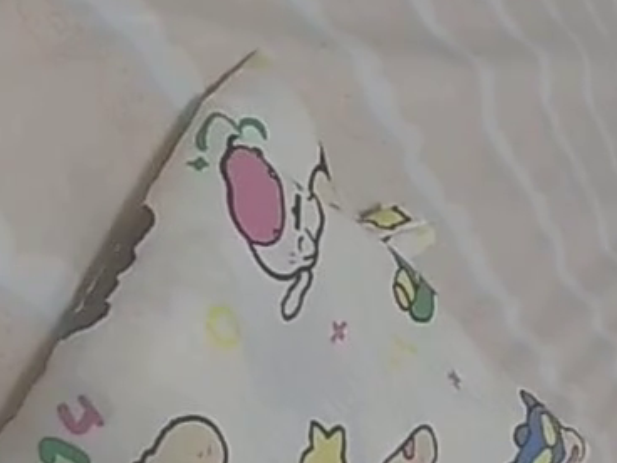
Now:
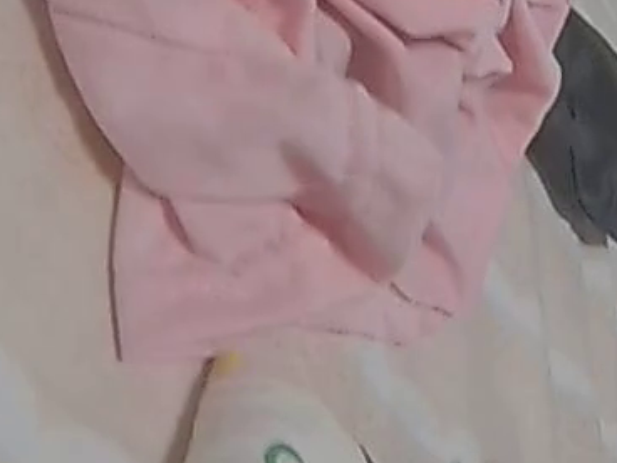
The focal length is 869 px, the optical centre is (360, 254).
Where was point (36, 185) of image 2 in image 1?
out of view
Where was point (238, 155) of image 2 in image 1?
out of view
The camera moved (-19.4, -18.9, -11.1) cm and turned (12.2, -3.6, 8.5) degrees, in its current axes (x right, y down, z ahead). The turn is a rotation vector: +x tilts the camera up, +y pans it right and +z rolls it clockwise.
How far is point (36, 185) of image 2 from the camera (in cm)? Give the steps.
Same point in image 1: out of view, so can't triangulate
Depth by eye ≈ 15.6 cm
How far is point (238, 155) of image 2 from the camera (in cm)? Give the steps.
Same point in image 1: out of view, so can't triangulate
Depth by eye ≈ 16.5 cm
